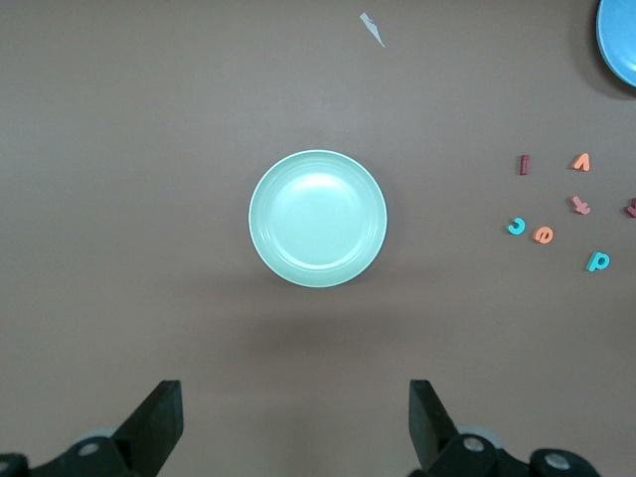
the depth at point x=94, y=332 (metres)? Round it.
0.60 meters

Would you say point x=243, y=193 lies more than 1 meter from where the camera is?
no

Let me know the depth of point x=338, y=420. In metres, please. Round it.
0.62 meters

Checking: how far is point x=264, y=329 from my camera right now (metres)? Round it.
0.60 meters

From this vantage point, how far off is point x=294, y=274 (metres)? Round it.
0.57 meters

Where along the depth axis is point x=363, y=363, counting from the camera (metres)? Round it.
0.61 meters

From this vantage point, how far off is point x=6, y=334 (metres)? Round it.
0.60 meters

